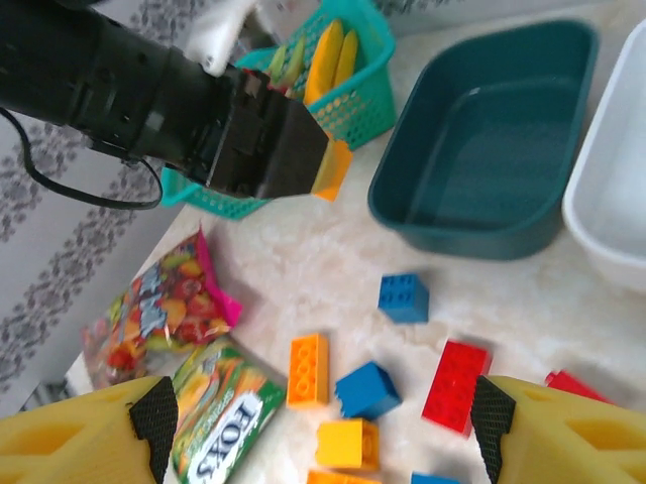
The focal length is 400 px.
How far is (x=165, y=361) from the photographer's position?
50.0 cm

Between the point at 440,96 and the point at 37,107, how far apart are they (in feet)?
1.305

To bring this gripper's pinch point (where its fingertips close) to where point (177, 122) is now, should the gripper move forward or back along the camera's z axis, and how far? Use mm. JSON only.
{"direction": "forward", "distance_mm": 104}

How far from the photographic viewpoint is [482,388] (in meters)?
0.088

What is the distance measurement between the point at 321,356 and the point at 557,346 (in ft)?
0.637

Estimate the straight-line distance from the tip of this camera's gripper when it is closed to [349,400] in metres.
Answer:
0.241

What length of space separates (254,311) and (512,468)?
1.363 feet

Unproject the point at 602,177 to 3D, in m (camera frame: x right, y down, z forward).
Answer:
(0.219, -0.054, 0.308)

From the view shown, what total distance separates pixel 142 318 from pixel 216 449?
177mm

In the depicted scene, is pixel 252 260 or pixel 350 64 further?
pixel 350 64

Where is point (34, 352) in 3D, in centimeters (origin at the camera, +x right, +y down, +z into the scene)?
(-46.7, 17.2, 63.6)

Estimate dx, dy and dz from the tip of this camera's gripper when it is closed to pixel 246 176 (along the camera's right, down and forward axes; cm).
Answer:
(-4.4, -7.4, 13.0)

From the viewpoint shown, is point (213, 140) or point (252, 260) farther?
point (252, 260)

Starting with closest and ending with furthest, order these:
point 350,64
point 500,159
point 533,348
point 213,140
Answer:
point 213,140 < point 533,348 < point 500,159 < point 350,64

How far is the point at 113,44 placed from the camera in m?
0.173

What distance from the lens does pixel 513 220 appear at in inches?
13.96

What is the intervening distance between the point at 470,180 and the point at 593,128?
0.411ft

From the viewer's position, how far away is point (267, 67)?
2.084ft

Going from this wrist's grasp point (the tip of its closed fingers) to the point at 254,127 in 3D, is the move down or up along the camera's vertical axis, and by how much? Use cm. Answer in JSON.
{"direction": "up", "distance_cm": 9.5}

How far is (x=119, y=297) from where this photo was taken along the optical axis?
54.0 cm

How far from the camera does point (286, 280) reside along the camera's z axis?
0.472 metres

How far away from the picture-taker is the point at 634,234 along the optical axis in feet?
0.965

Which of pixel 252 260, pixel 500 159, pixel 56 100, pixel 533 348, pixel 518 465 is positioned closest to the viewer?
pixel 518 465

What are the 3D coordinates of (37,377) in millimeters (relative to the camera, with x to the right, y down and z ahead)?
(-470, 217, 647)

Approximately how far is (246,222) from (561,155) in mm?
398

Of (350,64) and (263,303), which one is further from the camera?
(350,64)

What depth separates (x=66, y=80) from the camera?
0.165 metres
